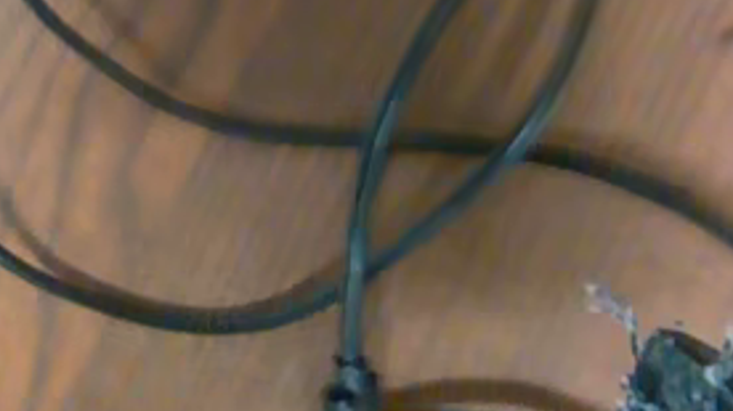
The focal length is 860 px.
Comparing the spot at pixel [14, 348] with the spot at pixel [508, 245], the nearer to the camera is the spot at pixel [508, 245].
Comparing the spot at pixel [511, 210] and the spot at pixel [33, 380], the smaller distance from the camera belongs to the spot at pixel [511, 210].
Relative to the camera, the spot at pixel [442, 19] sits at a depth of 8 inches.
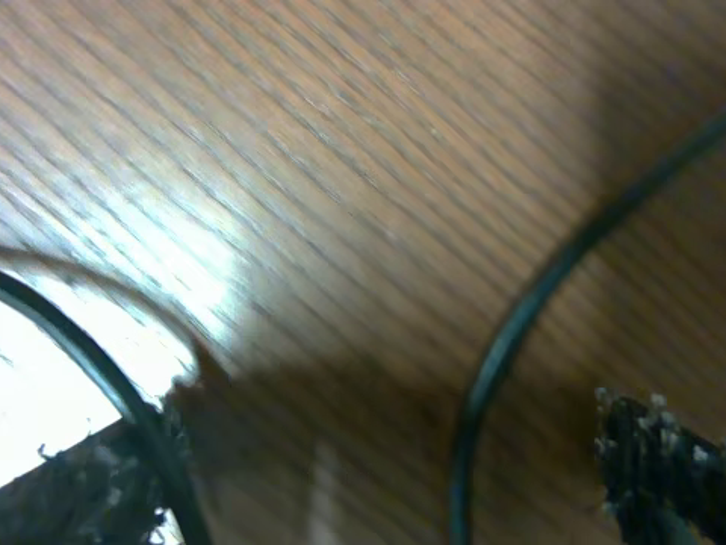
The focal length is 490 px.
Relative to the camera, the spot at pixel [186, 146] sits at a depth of 4 inches.
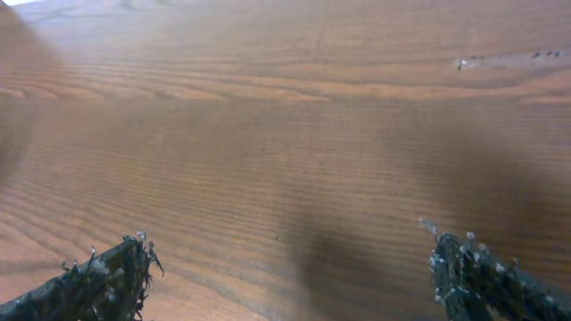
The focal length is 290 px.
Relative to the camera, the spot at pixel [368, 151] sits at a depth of 8 inches.
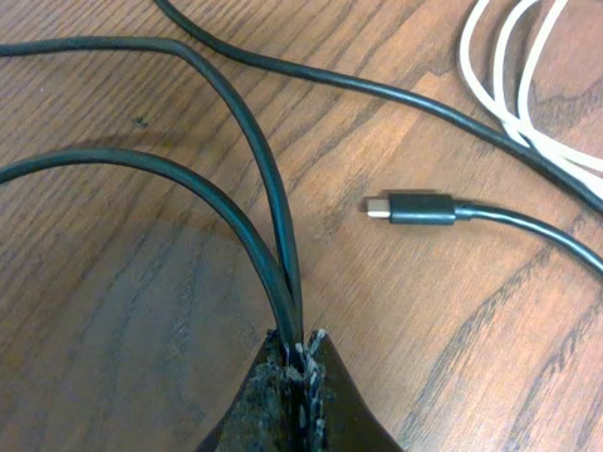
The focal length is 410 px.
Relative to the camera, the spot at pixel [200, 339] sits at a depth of 5 inches.
